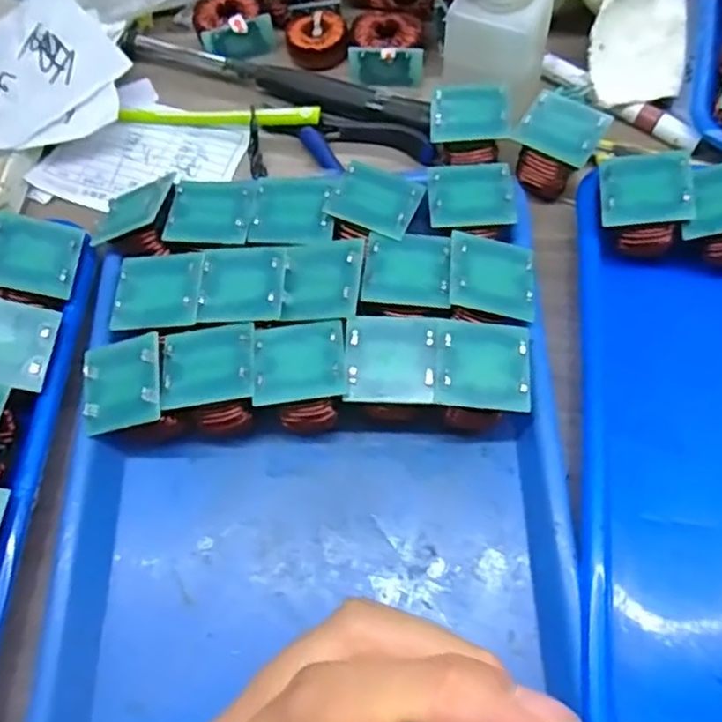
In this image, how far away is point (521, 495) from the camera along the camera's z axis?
34.7 cm

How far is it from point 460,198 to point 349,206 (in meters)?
0.062

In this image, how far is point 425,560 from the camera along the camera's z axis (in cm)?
33.9

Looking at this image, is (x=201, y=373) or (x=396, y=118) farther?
(x=396, y=118)

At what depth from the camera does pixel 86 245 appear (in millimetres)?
399

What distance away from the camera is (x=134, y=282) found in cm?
37.1

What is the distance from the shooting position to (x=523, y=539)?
13.28 inches

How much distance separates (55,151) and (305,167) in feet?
0.567

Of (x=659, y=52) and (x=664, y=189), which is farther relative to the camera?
(x=659, y=52)

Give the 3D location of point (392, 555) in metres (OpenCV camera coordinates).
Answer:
(0.016, 0.099, 0.341)

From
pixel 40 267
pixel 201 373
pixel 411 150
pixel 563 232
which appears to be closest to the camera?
pixel 201 373

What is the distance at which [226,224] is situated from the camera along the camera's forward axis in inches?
15.37

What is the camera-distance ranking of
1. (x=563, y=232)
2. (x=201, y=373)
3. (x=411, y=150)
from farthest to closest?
(x=411, y=150)
(x=563, y=232)
(x=201, y=373)

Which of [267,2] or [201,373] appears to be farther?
[267,2]

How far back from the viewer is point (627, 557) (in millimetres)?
327

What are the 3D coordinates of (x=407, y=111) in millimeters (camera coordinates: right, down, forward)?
(32, -169, 461)

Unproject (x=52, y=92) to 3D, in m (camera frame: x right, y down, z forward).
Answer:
(-0.207, -0.180, 0.464)

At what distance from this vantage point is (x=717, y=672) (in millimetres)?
300

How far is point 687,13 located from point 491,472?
0.360 metres

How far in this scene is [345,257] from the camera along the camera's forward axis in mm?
356

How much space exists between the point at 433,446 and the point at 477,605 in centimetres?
8.3

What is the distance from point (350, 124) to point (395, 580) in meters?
0.299

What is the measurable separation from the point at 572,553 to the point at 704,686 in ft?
0.270
